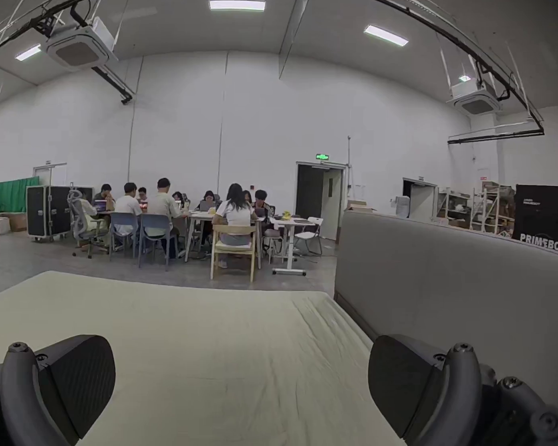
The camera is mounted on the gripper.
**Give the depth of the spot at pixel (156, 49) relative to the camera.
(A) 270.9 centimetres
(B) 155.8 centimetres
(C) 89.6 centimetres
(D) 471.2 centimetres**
D

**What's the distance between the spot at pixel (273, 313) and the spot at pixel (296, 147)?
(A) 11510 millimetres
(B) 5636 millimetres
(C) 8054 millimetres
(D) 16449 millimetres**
B

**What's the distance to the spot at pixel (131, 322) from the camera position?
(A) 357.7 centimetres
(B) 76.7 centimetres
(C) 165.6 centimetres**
B

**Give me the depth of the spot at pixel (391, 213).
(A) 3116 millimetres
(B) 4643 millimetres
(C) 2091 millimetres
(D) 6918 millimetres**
D

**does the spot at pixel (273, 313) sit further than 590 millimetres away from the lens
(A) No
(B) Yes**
B

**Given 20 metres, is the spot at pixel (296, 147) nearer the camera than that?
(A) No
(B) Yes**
B

